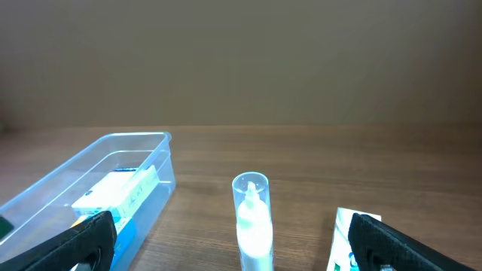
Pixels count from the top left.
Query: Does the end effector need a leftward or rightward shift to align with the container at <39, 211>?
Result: Left.
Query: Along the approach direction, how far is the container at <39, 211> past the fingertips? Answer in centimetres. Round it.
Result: 16 centimetres ahead.
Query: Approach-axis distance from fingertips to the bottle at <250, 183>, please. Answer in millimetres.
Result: About 89 millimetres, forward only.
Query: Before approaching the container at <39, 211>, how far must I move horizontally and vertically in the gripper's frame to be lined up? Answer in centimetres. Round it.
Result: The gripper should go 25 centimetres to the left and 14 centimetres down.
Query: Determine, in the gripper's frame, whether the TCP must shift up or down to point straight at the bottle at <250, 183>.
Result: In the gripper frame, pointing straight at the bottle at <250, 183> requires the gripper to move down.
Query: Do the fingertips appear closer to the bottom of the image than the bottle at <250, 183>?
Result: Yes.
